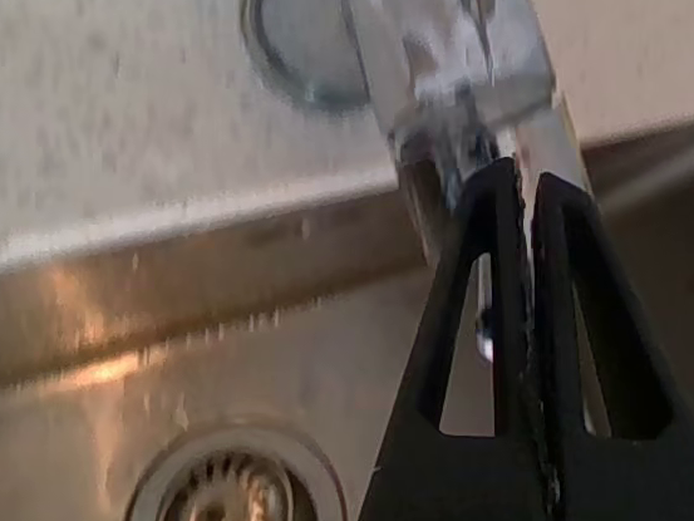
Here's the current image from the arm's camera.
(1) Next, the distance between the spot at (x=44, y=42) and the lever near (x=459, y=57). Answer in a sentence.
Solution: The distance is about 116 millimeters.
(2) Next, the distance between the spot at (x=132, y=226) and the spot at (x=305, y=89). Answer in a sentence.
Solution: The distance is about 70 millimeters.
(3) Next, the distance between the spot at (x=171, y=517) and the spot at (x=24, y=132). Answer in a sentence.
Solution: The distance is about 256 millimeters.
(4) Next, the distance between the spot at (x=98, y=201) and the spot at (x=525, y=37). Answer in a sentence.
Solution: The distance is about 122 millimeters.
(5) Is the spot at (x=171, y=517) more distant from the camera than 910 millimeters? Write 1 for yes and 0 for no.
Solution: 0
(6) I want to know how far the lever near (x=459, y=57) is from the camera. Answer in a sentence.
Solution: That's 198 millimeters.
